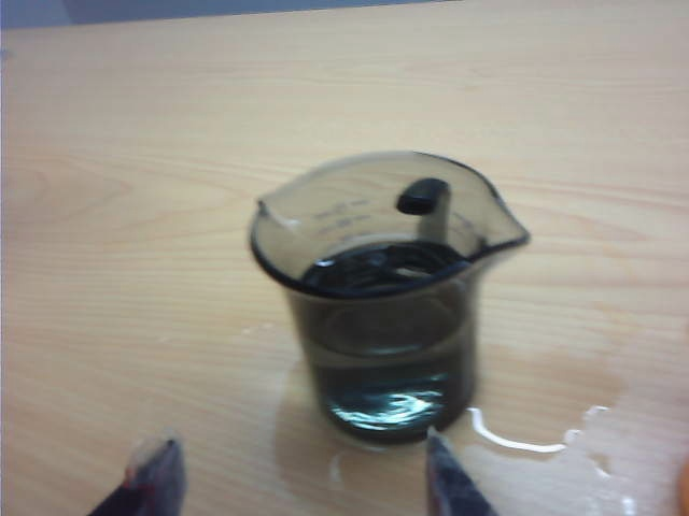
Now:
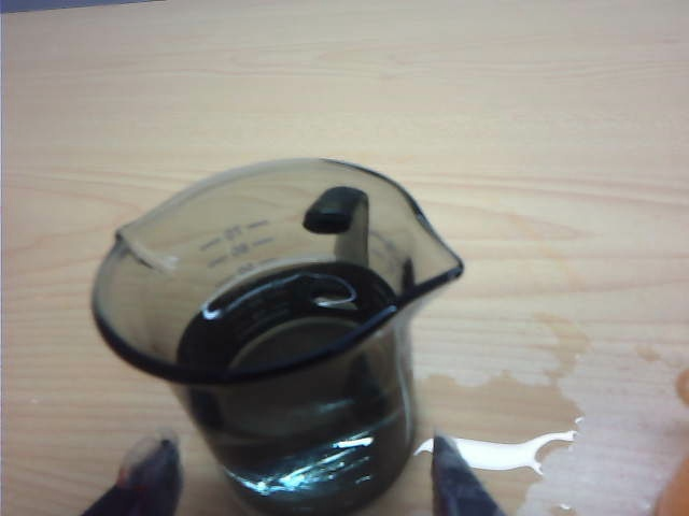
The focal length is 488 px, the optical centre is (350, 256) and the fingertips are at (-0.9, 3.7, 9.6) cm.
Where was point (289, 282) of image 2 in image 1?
[378, 252]
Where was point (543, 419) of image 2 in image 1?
[590, 387]
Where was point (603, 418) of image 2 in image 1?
[645, 390]
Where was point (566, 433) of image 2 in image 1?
[610, 400]
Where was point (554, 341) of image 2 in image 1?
[608, 325]
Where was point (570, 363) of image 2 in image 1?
[620, 345]
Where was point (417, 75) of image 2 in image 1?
[499, 88]
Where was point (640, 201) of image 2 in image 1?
out of view
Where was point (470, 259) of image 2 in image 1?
[537, 252]
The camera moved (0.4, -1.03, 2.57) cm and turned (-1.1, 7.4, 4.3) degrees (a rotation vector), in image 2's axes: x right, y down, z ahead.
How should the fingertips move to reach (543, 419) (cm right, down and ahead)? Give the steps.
Same point in image 1: (590, 387)
Lens distortion: small
Without the rotation = (590, 387) rotated by (1.1, -7.4, -4.3) degrees = (523, 355)
Disparity in y = 355 - 419 = -64 px
Pixels from centre = 355 - 256 = 99 px
Depth = (focal length * move down - pixels from centre * move ahead) / disparity = (488 * (-1.03) - 99 * 2.57) / (-64) = (-502.64 - 254.43) / (-64) = -757.07 / (-64) = 11.8 cm
Right of the camera = (x - centre x) * depth / focal length = (543 - 350) * 11.8 / 488 = 4.7 cm
Down from the camera = (y - centre y) * depth / focal length = (419 - 256) * 11.8 / 488 = 3.9 cm
From the fingertips = (right, down, depth) - fingertips = (4.7, 3.9, 11.8) - (-0.9, 3.7, 9.6) = (5.6, 0.2, 2.2) cm
Between the fingers? no
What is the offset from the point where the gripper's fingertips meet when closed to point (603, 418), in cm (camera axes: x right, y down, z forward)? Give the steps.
Same point in image 1: (645, 390)
Lens distortion: small
Without the rotation = (645, 390) rotated by (1.1, -7.4, -4.3) degrees = (572, 353)
Disparity in y = 353 - 418 = -65 px
Pixels from centre = 353 - 256 = 97 px
Depth = (focal length * move down - pixels from centre * move ahead) / disparity = (488 * (-1.03) - 97 * 2.57) / (-65) = (-502.64 - 249.29) / (-65) = -751.93 / (-65) = 11.6 cm
Right of the camera = (x - centre x) * depth / focal length = (603 - 350) * 11.6 / 488 = 6.0 cm
Down from the camera = (y - centre y) * depth / focal length = (418 - 256) * 11.6 / 488 = 3.9 cm
From the fingertips = (right, down, depth) - fingertips = (6.0, 3.9, 11.6) - (-0.9, 3.7, 9.6) = (6.9, 0.2, 2.0) cm
Between the fingers? no
